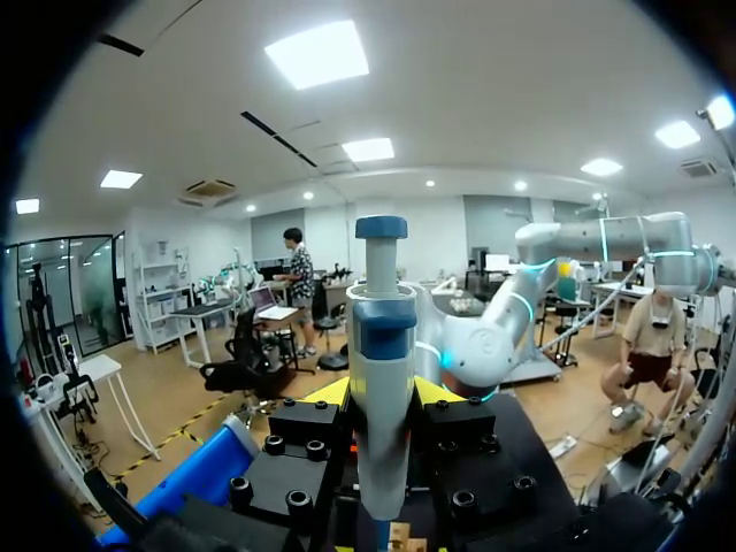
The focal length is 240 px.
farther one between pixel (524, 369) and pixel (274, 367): pixel (274, 367)
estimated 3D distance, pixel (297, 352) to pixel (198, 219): 12 feet
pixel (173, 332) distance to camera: 10 feet
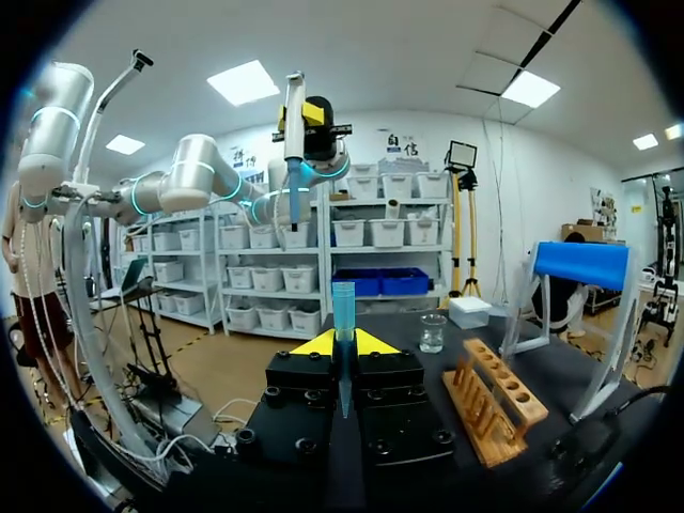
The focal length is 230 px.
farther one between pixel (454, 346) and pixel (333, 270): pixel (333, 270)
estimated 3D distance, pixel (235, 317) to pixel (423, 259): 7 feet
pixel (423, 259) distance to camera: 8 feet
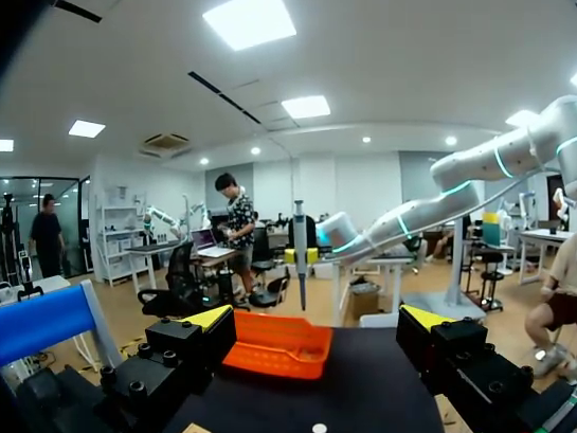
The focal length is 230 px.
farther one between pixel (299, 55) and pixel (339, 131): pixel (339, 131)
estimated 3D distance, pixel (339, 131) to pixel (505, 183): 15 feet
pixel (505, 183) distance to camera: 12 feet
